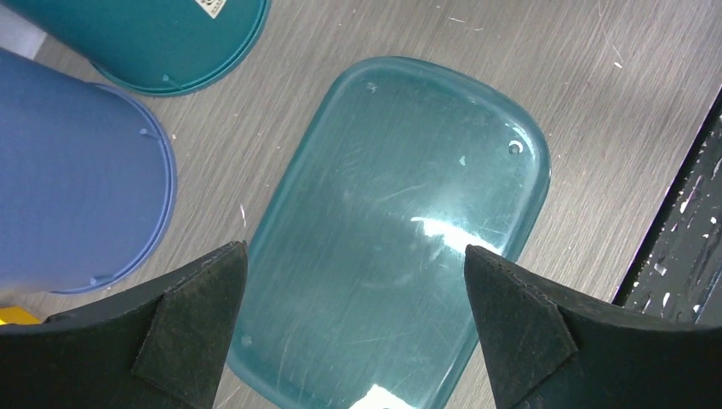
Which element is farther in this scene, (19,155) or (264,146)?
(264,146)

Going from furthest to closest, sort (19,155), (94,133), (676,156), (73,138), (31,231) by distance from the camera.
(676,156) → (94,133) → (73,138) → (31,231) → (19,155)

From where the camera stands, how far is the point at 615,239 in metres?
0.360

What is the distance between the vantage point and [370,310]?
11.62 inches

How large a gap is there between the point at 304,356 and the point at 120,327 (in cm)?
24.9

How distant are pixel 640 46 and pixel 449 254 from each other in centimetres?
30.5

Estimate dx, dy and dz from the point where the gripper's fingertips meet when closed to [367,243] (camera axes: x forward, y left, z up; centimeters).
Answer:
(15.0, -0.8, -1.2)

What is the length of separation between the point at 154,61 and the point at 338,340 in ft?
1.043

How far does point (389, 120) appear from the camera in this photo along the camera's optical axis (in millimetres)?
306

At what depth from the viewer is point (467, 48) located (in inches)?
15.30

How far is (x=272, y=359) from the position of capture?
0.994 feet

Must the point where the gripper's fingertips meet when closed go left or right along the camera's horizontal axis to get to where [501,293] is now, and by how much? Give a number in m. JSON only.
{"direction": "right", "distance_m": 0.045}

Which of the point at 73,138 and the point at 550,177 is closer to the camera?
the point at 73,138

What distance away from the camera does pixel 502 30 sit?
0.386 meters

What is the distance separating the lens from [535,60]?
1.248ft

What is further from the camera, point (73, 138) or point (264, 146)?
point (264, 146)

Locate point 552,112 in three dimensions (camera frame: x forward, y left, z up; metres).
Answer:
(0.375, -0.197, 0.097)

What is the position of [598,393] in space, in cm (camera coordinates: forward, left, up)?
(6.7, -4.4, -3.4)

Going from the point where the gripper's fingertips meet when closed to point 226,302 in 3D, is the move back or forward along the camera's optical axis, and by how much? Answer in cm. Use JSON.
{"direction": "back", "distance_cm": 2.2}

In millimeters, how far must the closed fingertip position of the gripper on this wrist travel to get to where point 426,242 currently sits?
156

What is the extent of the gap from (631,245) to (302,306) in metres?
0.322

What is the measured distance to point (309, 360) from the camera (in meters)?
0.299

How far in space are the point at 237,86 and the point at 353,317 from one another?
0.285m

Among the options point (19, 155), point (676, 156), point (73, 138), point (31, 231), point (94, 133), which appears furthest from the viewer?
point (676, 156)

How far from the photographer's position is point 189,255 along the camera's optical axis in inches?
15.87

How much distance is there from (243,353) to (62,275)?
7.65 inches

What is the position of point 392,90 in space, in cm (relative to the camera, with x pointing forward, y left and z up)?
(30.8, -2.7, 9.7)
